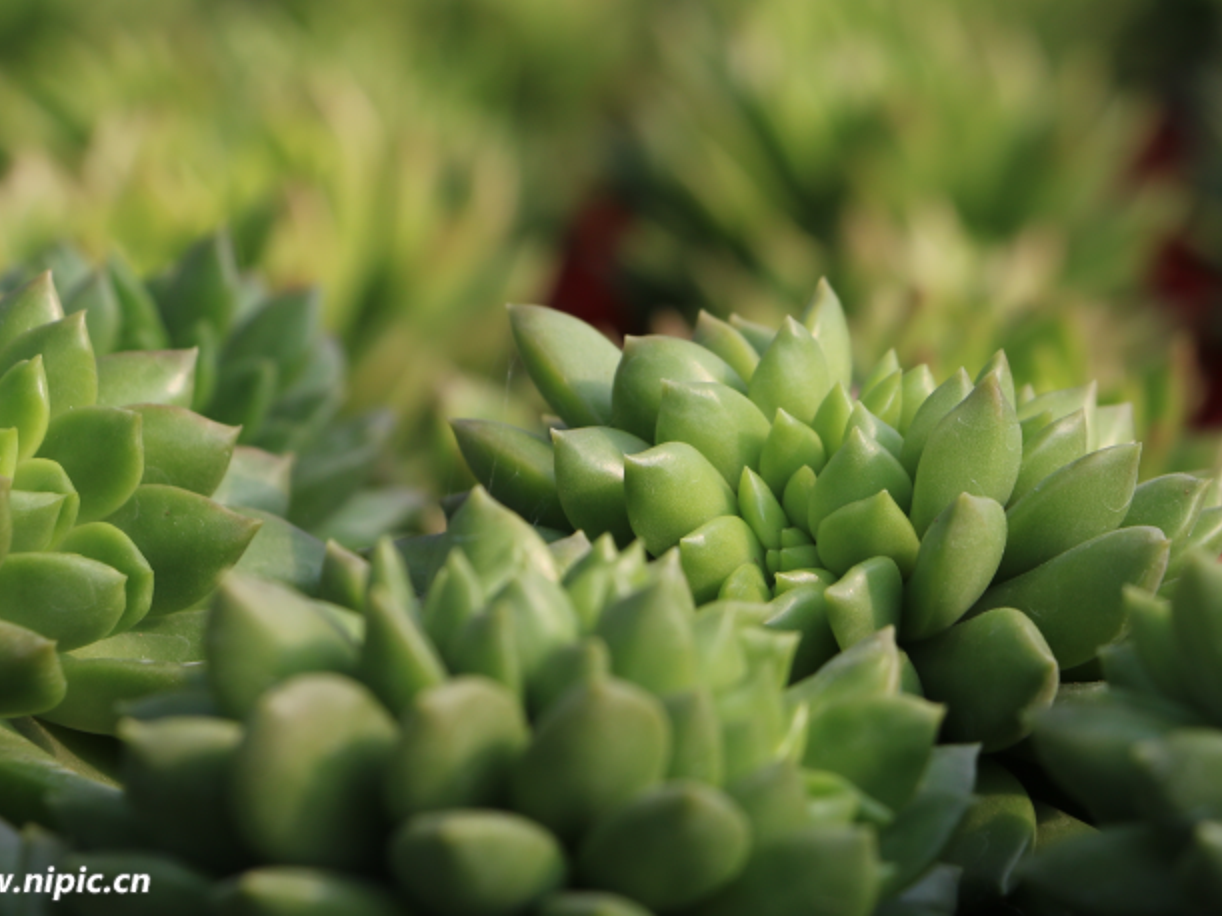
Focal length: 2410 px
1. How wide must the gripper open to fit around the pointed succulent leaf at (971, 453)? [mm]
10
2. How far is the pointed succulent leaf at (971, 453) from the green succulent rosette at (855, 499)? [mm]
13
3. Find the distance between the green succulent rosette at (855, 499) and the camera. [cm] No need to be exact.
25
